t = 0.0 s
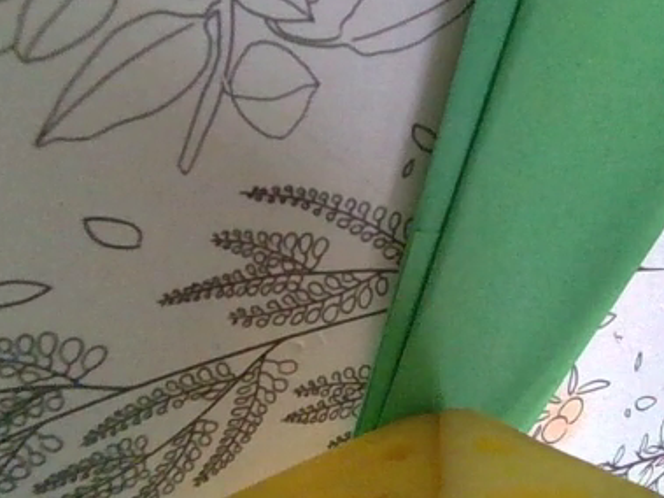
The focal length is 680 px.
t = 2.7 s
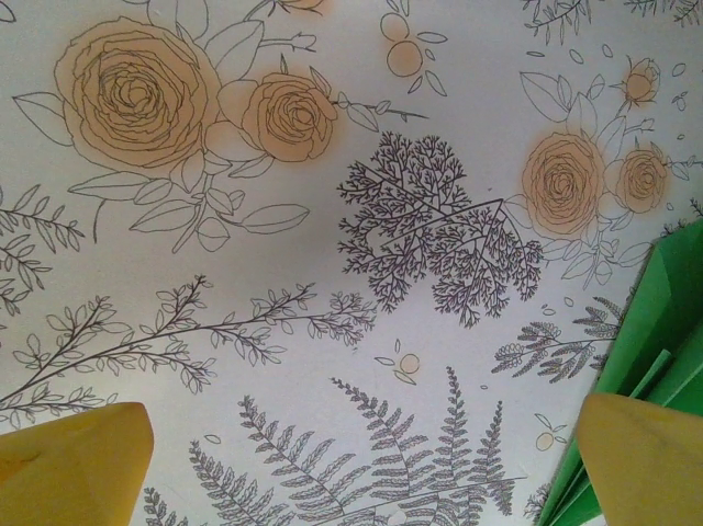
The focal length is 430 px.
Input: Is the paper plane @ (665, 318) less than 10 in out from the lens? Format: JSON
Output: {"answer": true}
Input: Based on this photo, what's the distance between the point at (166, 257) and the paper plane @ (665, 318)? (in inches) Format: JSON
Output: {"answer_in": 7.8}
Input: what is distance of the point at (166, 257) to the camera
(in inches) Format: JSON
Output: {"answer_in": 4.8}
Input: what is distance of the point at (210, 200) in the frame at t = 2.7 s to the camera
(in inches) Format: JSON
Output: {"answer_in": 4.9}
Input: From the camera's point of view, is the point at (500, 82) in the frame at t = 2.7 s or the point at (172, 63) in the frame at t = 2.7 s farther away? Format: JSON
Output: {"answer": "point at (500, 82) in the frame at t = 2.7 s"}
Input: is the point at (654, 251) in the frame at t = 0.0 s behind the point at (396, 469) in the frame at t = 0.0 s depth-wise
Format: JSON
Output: {"answer": true}
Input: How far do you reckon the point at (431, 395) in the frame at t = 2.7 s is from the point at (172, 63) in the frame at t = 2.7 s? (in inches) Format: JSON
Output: {"answer_in": 5.3}
